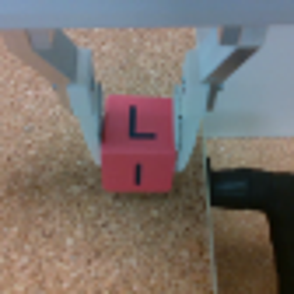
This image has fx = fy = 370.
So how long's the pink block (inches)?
Roughly 1.9 inches
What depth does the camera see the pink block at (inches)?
Roughly 6.9 inches
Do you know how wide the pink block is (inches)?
Roughly 1.3 inches
